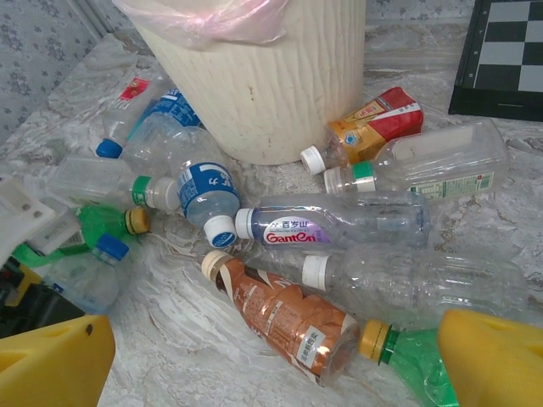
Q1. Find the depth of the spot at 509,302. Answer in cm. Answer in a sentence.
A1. The spot at 509,302 appears at a camera distance of 22.5 centimeters.

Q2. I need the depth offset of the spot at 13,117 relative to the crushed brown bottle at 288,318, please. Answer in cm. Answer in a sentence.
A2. The camera's distance to the spot at 13,117 is greater than its distance to the crushed brown bottle at 288,318 by 42.8 centimeters.

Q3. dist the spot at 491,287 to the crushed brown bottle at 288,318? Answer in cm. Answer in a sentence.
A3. The estimated distance from the crushed brown bottle at 288,318 to the spot at 491,287 is 14.6 centimeters.

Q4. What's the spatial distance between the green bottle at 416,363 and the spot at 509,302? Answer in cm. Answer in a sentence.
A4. The green bottle at 416,363 and the spot at 509,302 are 7.7 centimeters apart.

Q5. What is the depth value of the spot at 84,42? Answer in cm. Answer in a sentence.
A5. In this image, the depth of the spot at 84,42 is roughly 78.4 centimeters.

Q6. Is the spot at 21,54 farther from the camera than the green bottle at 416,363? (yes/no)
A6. yes

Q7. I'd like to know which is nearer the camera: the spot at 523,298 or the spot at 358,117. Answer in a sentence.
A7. Of the spot at 358,117 and the spot at 523,298, the one nearer the lens is the spot at 523,298.

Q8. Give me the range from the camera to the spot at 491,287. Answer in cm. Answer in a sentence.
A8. The depth at the spot at 491,287 is 23.0 centimeters.

